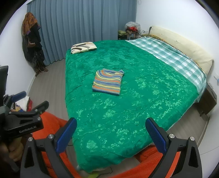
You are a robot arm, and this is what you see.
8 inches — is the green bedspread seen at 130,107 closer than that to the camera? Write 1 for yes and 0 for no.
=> 0
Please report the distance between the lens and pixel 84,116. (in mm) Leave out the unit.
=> 437
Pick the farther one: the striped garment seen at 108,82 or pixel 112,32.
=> pixel 112,32
